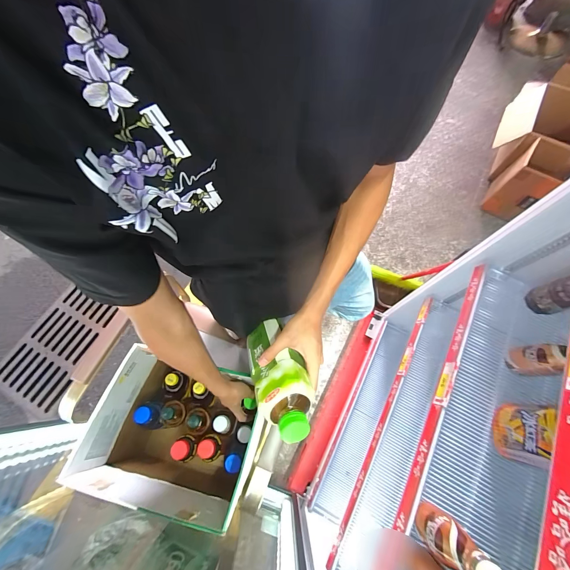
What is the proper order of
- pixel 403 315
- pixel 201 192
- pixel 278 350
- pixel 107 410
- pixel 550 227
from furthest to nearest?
pixel 403 315 → pixel 107 410 → pixel 550 227 → pixel 278 350 → pixel 201 192

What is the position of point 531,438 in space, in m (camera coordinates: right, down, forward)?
(0.391, 0.244, 0.414)

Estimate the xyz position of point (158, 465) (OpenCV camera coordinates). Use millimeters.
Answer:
(-359, 511, 738)

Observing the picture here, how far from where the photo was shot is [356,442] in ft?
3.392

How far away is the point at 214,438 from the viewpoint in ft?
2.249

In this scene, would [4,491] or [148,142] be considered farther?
[4,491]

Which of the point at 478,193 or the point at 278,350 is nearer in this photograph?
the point at 278,350

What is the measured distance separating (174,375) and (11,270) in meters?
2.103

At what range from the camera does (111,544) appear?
1103mm

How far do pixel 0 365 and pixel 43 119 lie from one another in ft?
7.917

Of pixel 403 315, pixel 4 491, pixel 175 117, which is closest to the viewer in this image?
pixel 175 117

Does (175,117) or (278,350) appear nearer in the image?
(175,117)

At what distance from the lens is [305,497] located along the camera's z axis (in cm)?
103.2

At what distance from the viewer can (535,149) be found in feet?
5.073

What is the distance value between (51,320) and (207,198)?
215.3 cm

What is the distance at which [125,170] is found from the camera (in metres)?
0.182

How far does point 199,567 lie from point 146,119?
0.971m

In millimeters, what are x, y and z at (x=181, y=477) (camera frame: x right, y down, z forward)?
(-298, 553, 751)

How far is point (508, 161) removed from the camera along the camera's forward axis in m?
1.765

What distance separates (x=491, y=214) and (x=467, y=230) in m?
0.179

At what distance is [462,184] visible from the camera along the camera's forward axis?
1.950 meters

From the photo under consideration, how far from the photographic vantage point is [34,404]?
1.555 m

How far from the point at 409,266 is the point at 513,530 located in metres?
1.371
